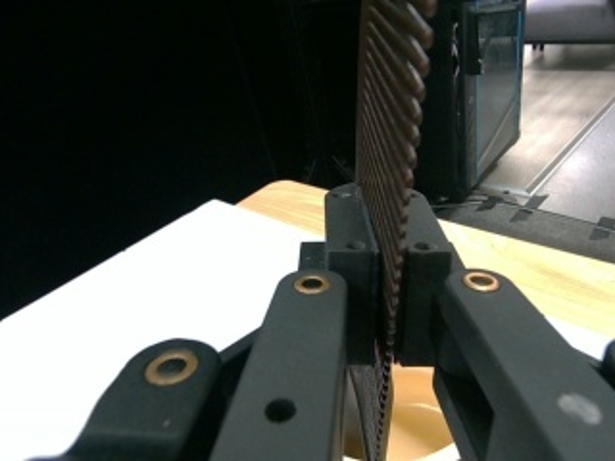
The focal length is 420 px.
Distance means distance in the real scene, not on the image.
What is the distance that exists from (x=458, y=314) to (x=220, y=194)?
4.284ft

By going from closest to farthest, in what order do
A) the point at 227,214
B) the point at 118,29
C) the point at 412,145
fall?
the point at 412,145
the point at 227,214
the point at 118,29

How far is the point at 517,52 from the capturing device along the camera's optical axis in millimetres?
1675

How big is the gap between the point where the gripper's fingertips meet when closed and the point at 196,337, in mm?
259

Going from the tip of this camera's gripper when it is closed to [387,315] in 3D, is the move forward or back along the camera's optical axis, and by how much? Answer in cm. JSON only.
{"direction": "back", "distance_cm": 3.0}

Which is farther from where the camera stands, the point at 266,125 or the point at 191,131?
the point at 266,125

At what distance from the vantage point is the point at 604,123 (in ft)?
6.53

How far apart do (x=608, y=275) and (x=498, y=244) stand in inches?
3.53

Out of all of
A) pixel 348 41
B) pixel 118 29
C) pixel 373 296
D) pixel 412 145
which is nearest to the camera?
pixel 412 145

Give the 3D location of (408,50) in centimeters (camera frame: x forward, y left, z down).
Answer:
(6.3, -1.6, -2.8)

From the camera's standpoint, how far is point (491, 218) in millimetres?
1563

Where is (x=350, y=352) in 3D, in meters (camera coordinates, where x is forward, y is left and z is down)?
(0.090, -0.010, 0.027)

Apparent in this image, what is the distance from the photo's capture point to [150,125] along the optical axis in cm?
114.8

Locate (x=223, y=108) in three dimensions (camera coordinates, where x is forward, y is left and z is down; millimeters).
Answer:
(1262, 245, -362)

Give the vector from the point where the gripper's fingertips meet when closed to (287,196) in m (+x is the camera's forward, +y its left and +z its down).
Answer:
(0.427, 0.043, -0.049)

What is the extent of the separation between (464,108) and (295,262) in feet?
3.99

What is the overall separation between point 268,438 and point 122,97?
46.85 inches

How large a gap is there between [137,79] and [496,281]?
118.5cm

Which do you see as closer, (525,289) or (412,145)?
(412,145)

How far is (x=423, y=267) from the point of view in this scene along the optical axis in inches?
3.18

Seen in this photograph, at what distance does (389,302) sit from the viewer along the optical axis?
0.08m

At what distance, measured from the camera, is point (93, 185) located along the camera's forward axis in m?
1.11

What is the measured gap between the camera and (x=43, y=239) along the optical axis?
42.27 inches

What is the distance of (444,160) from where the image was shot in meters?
1.48

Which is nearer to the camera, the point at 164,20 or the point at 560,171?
the point at 164,20

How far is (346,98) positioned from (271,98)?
9.44 inches

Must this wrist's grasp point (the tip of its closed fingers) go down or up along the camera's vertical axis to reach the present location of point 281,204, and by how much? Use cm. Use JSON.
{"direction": "up", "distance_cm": 3.9}
